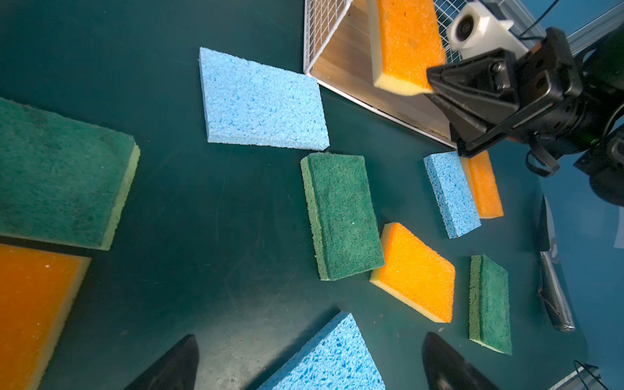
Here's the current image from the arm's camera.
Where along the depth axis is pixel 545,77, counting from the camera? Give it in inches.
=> About 7.0 in.
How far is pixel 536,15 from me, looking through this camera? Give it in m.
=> About 0.494 m.
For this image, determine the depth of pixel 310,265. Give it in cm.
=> About 20.7 cm.
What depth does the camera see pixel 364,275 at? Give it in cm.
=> About 23.6 cm.
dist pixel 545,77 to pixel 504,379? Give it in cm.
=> About 37.2 cm.
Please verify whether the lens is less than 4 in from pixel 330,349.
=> No.
